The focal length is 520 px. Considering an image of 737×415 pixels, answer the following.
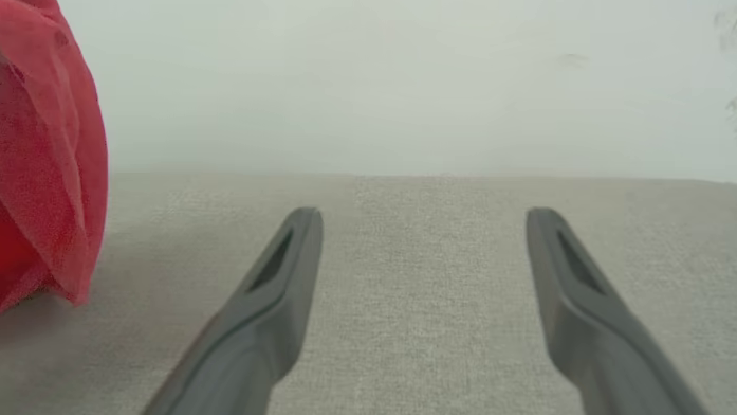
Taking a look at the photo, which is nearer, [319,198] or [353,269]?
[353,269]

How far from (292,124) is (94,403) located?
1.367 ft

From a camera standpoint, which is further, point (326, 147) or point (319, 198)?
point (326, 147)

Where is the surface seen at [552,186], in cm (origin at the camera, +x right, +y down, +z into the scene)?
(16.7, -1.9, 45.4)

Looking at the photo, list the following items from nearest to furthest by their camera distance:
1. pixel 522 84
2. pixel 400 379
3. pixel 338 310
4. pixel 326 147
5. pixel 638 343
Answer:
pixel 638 343, pixel 400 379, pixel 338 310, pixel 522 84, pixel 326 147

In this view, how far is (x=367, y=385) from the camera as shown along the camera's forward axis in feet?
0.92

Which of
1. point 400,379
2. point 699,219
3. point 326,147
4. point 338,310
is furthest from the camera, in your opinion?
point 326,147

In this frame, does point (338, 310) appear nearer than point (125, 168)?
Yes

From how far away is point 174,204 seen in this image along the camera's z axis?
457 millimetres

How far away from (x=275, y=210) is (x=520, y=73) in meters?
0.32

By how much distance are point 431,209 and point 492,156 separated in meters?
0.23

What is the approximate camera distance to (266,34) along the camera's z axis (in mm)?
588

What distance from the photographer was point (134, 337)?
0.32m

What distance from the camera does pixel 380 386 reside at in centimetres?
27.9

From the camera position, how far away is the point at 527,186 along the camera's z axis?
457 mm

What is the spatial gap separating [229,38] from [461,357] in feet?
1.52

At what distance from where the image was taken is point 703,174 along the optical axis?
0.60 metres

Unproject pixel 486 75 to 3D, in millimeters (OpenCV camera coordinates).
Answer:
(135, -151, 575)

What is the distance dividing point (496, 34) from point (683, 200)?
0.26 meters

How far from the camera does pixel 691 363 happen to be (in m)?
0.28

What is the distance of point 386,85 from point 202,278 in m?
0.33

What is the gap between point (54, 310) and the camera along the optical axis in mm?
346

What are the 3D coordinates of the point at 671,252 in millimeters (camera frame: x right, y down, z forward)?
(223, 33, 360)
